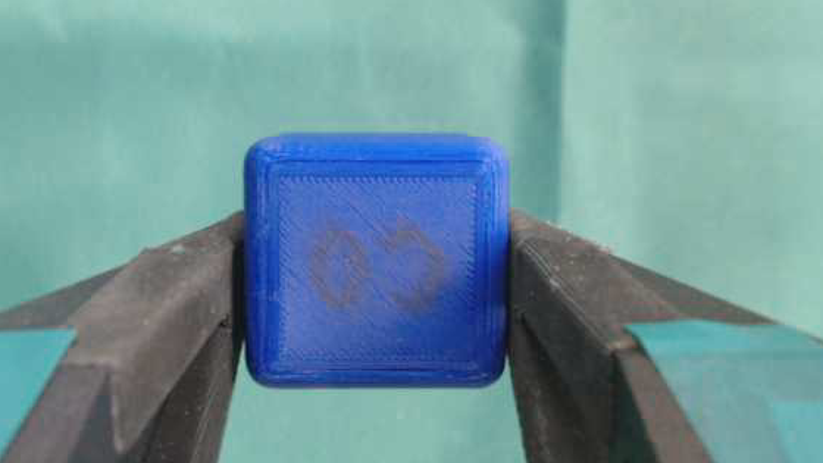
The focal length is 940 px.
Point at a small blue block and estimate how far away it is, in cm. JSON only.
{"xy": [378, 230], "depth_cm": 14.0}
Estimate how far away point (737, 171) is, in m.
0.320
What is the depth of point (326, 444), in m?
0.306
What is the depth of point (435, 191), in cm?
13.9
